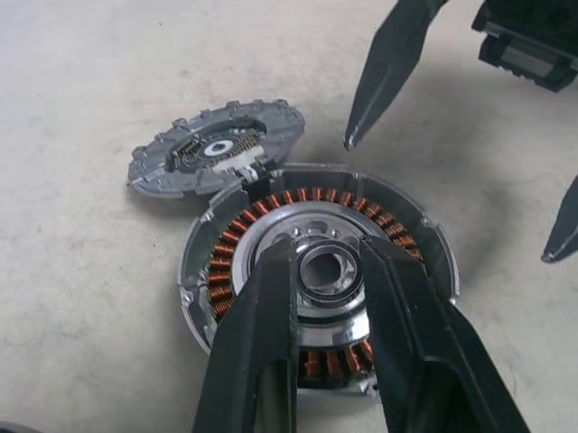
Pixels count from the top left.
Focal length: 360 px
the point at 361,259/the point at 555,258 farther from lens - The point at 555,258
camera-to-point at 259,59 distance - 23 centimetres
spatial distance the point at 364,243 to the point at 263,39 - 21 centimetres
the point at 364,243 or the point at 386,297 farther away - The point at 364,243
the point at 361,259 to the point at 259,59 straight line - 19 centimetres
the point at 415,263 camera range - 8 centimetres
